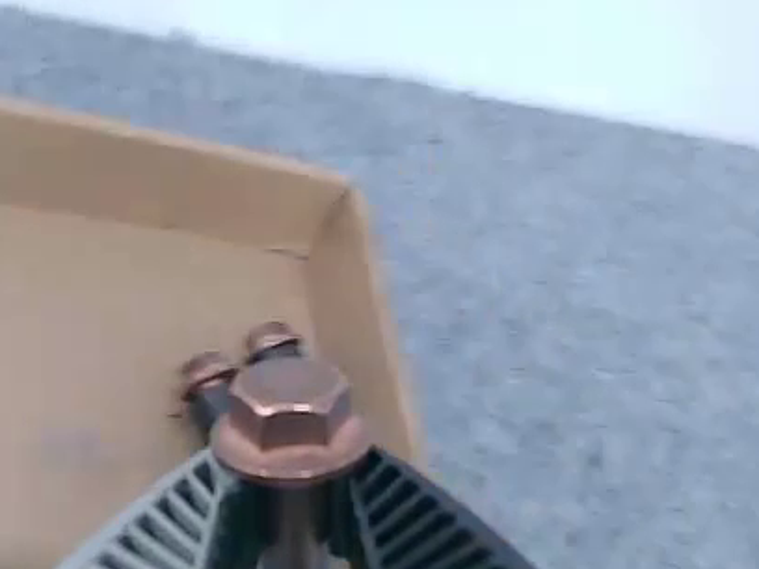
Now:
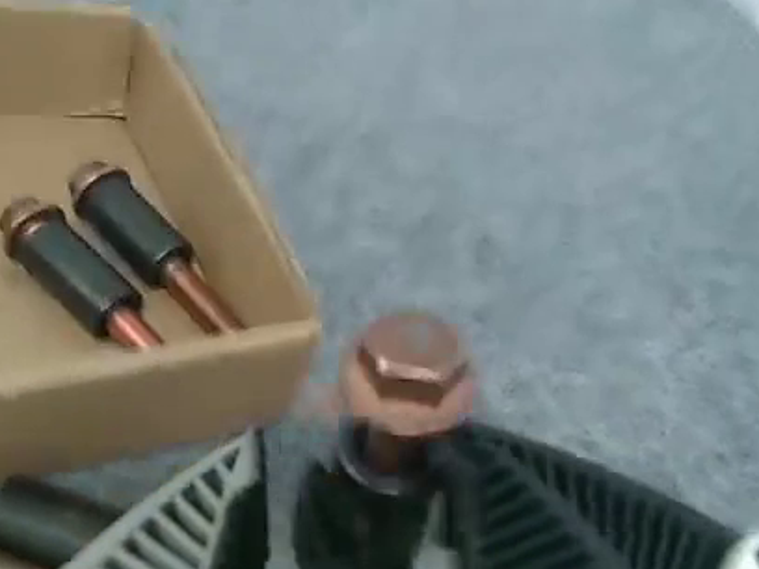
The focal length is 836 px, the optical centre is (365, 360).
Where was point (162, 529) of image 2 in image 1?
on the gripper
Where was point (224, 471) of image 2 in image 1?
on the gripper
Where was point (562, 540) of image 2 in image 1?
on the gripper
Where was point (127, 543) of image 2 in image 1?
on the gripper
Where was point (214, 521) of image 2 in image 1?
on the gripper
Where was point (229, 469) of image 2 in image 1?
on the gripper
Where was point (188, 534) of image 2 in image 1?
on the gripper
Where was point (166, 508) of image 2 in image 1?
on the gripper
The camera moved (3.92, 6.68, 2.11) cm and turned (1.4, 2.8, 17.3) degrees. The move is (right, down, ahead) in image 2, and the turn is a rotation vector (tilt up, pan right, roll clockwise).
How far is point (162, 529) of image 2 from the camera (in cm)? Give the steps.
In image 1: it moves with the camera, so can't triangulate
Estimated depth ≈ 10.8 cm
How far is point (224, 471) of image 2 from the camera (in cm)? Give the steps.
In image 1: it moves with the camera, so can't triangulate
Estimated depth ≈ 12.3 cm
